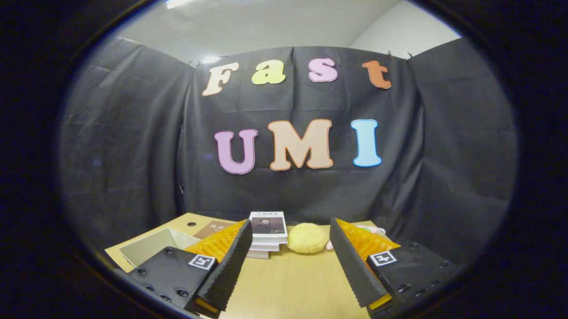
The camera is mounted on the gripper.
less depth (pixel (280, 221) vs pixel (184, 159)) ... pixel (280, 221)
range to pixel (248, 131) (cm) ... 96.8
pixel (245, 105) depth from viewpoint (cm) ... 97.6
measured depth of pixel (248, 68) (cm) ... 98.4
pixel (169, 94) depth (from camera) (cm) ... 87.9
